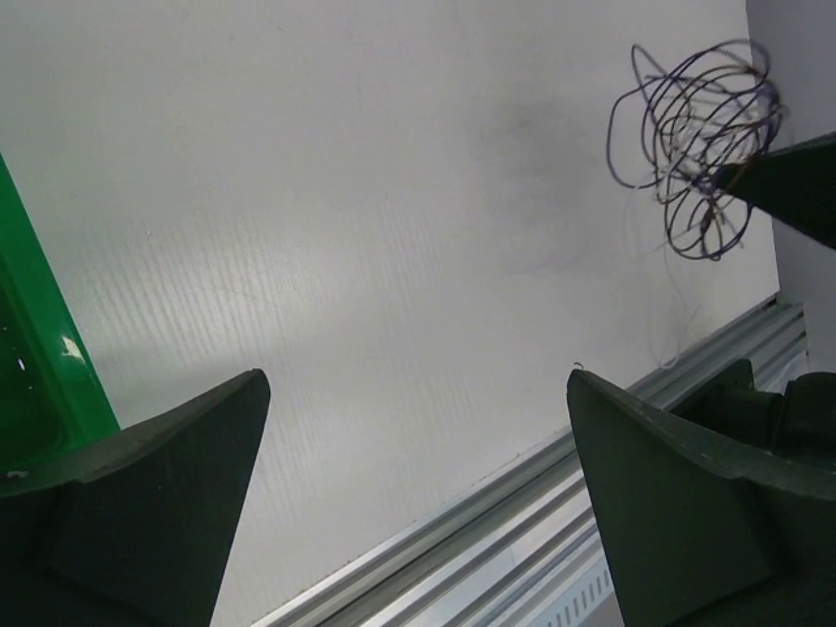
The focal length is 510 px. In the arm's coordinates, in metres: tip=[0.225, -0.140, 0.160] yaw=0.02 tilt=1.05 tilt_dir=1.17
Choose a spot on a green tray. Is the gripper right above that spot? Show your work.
Green tray: at (56, 410)
Going straight down, the gripper lands at: (233, 365)
Error right in the image ≈ -0.079 m
Error up in the image ≈ -0.013 m
Image right, in the arm's axes = (cos(yaw), sin(yaw)) = (cos(0.02), sin(0.02)) = (1.000, 0.020)
Image up, in the arm's axes = (-sin(yaw), cos(yaw)) = (-0.020, 1.000)
Move = error right × image right + error up × image up = -0.079 × (1.000, 0.020) + (-0.013) × (-0.020, 1.000) = (-0.079, -0.015) m
Goal = tip + move = (0.225, -0.140) + (-0.079, -0.015) = (0.146, -0.155) m
Length of the move = √((-0.079)² + (-0.015)²) = 0.080 m
Lined up (within 0.02 m)? 0.080 ≥ 0.02, so no
